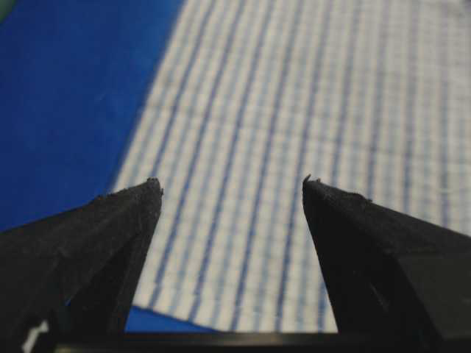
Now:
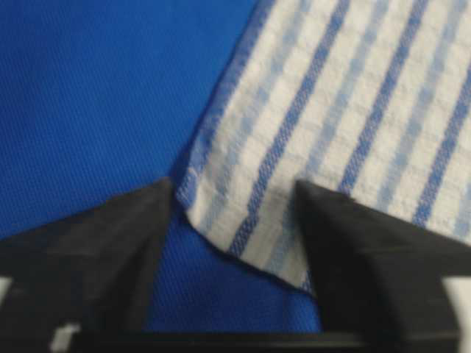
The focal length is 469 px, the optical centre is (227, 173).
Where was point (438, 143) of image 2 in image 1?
[205, 237]
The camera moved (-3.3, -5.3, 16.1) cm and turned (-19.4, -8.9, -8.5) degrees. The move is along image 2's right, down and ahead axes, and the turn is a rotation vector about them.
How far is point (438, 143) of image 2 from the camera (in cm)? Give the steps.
Match in image 1: (205, 237)
Lens distortion: small
With the camera's turn undone = (205, 237) rotated by (19.4, 8.9, 8.5) degrees = (281, 78)
Disparity in x = 281 − 438 = -157 px
Pixels from centre = 281 − 227 = 54 px
Depth = (focal length × move right − pixels from centre × move ahead) / disparity = (469 × (-3.3) − 54 × 16.1) / (-157) = (-1547.7 − 869.4) / (-157) = -2417.1 / (-157) = 15.4 cm
